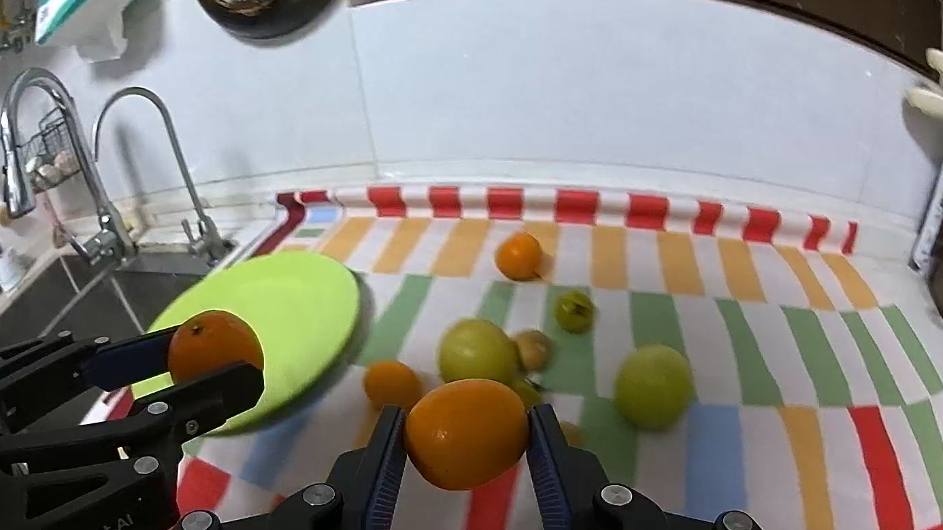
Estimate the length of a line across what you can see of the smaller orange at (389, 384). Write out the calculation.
Real size: about 3.8 cm
Endpoints: (362, 382), (422, 388)
Size in the image = sqrt((422 - 362)^2 + (388 - 382)^2) = 60 px
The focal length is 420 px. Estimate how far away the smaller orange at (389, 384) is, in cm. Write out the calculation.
Distance = focal length * real size / size in the image = 420 * 3.8 / 60 = 26.6 cm
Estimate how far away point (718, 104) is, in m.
0.32
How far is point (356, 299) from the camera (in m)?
0.32
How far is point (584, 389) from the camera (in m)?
0.26
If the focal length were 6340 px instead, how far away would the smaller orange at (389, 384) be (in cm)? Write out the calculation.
Distance = focal length * real size / size in the image = 6340 * 3.8 / 60 = 401.5 cm
